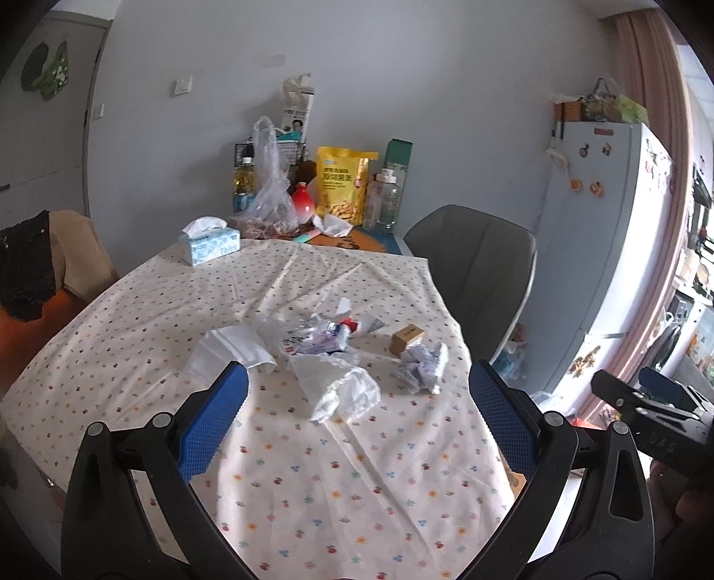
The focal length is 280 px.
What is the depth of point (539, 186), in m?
1.04
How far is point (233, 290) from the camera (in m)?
0.47
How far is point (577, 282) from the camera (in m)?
0.85
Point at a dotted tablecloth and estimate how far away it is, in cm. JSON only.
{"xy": [312, 467], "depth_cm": 21.2}
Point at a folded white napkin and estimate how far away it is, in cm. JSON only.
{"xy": [226, 353], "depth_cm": 28.4}
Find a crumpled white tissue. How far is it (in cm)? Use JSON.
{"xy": [340, 388], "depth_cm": 27.9}
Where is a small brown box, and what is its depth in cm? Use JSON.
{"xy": [405, 339], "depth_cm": 36.5}
